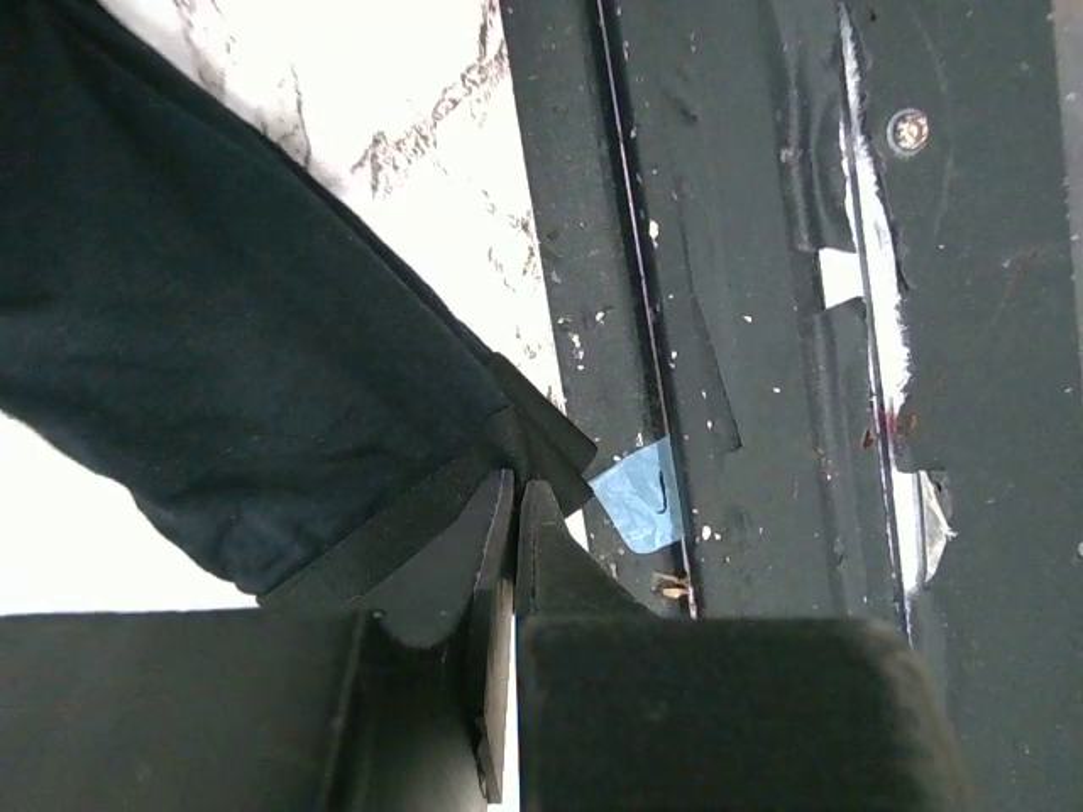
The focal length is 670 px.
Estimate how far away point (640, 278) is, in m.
0.19
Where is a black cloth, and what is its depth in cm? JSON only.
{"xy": [215, 339], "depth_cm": 16.9}
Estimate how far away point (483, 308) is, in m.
0.18
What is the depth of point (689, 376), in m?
0.19
